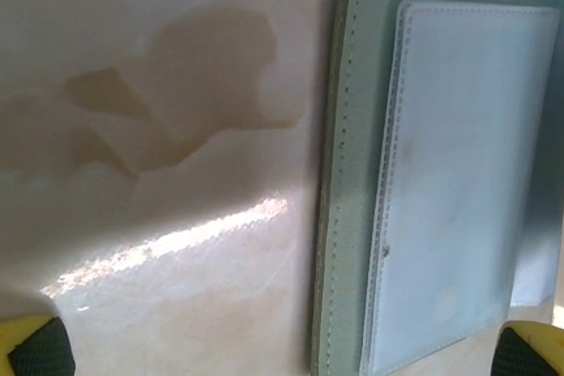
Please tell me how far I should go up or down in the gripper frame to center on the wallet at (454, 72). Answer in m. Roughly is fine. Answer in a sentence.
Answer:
Move the gripper 0.04 meters up.
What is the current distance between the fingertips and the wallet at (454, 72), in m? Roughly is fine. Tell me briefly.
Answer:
0.07 meters in a straight line.
